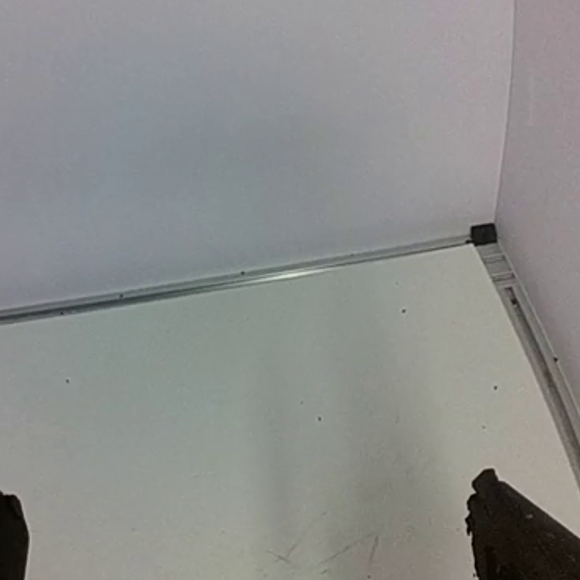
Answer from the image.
Query: Lateral offset, tool tip to the whiteboard at (x=258, y=455) (cm)?
Result: right 1.3 cm
Query: tcp to the whiteboard at (x=258, y=455) along the approach axis, how far
Use cm.
Result: about 26.3 cm
